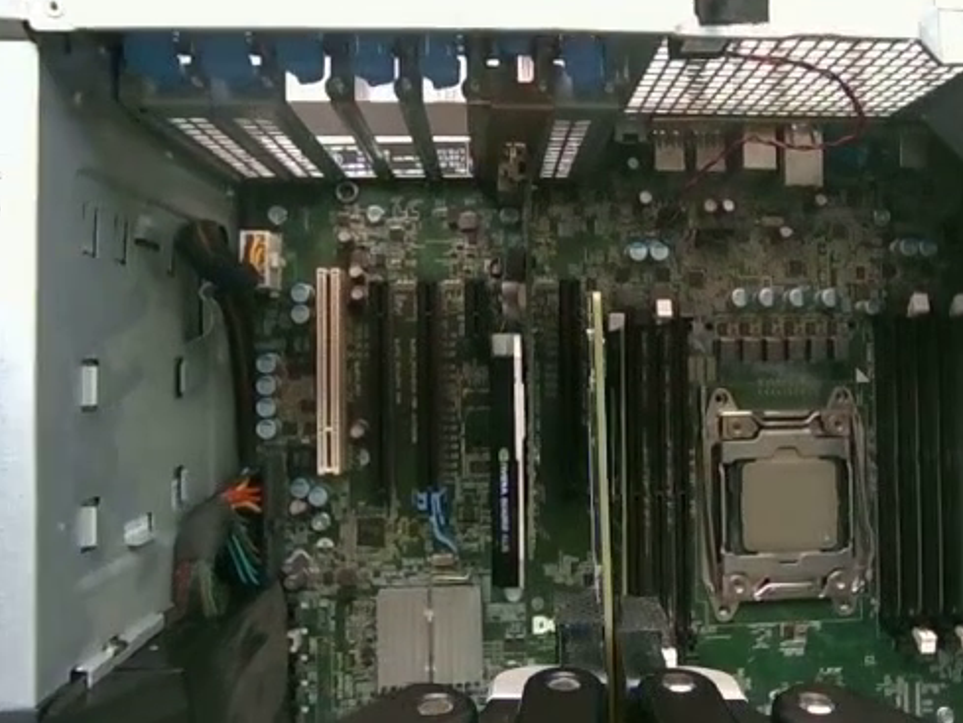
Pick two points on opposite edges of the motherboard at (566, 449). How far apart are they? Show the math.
Actual size ~ 30.3 cm
Edges: (260, 464), (949, 432)
Size in pixels = sqrt((949 - 260)**2 + (464 - 432)**2) = 690 px
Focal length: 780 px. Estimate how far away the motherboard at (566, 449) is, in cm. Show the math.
Depth = focal length * actual size / size in pixels = 780 * 30.3 / 690 = 34.3 cm
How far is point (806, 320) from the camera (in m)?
0.353
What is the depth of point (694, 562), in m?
0.345
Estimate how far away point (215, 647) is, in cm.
23.8
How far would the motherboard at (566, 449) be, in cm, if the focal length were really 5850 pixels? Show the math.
Depth = focal length * actual size / size in pixels = 5850 * 30.3 / 690 = 256.9 cm
